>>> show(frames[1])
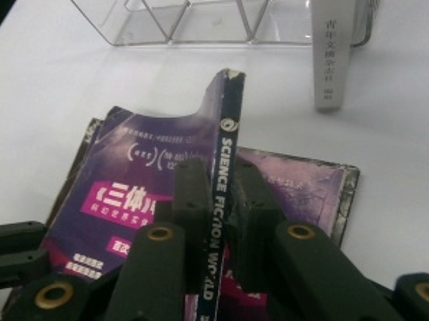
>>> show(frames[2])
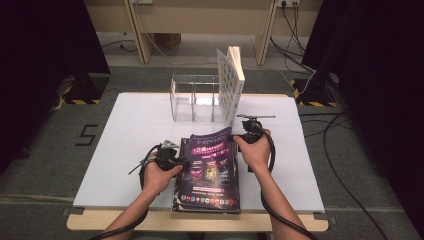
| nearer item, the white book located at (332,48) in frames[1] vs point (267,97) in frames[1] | The white book located at (332,48) in frames[1] |
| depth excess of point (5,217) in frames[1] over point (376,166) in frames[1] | 94 millimeters |
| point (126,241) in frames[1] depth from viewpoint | 192 millimeters |
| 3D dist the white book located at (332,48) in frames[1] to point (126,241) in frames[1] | 157 millimeters |
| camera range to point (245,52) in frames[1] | 248 millimeters |
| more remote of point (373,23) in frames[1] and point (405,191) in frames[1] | Point (373,23) in frames[1] |
